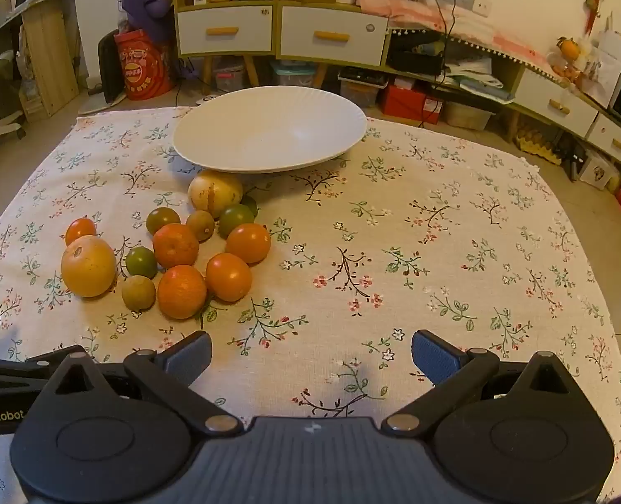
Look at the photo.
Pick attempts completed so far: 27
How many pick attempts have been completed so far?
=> 27 pick attempts have been completed so far.
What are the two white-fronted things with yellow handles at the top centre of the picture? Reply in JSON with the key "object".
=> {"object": "drawers"}
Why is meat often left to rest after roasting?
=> Resting lets the juices settle, so less of them run out when the meat is cut.
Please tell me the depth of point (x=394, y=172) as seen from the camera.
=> 328 millimeters
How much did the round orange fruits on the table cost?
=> I can't tell what they cost, because no price is shown in the photo.
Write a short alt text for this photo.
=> A robot gripper faces a table with a floral cloth, a group of round orange, yellow and green fruits, and an empty white plate.
